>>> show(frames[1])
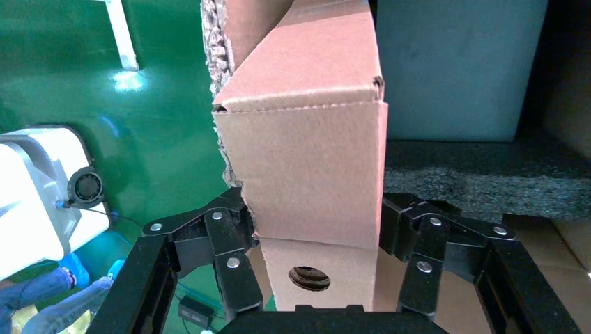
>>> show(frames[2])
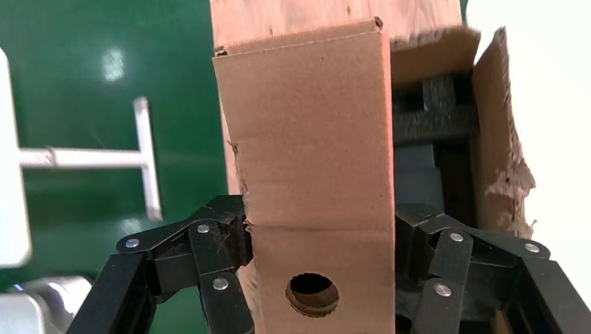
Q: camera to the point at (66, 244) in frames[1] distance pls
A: It's roughly 1.51 m from the lens.
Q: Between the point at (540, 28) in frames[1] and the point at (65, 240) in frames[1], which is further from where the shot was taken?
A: The point at (65, 240) in frames[1] is the farther one.
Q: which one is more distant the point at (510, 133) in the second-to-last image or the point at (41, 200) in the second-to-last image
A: I'd go with the point at (41, 200) in the second-to-last image.
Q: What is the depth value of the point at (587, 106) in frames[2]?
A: 0.43 m or so.
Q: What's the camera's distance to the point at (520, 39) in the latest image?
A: About 0.44 m from the camera.
